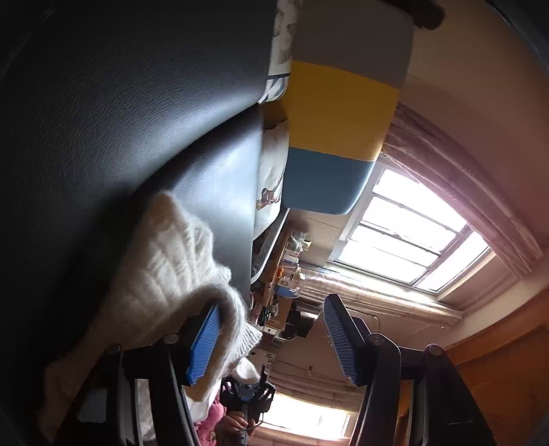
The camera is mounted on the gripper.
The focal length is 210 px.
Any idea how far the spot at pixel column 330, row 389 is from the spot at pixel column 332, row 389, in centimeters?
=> Approximately 3.8 cm.
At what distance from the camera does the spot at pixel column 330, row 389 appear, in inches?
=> Maybe 95.1 in.
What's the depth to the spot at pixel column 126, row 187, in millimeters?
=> 103 mm, roughly.
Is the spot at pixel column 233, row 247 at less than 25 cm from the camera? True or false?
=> False
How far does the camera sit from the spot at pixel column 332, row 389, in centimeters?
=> 241.8 cm, roughly.
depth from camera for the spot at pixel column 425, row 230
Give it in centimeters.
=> About 130.4 cm.
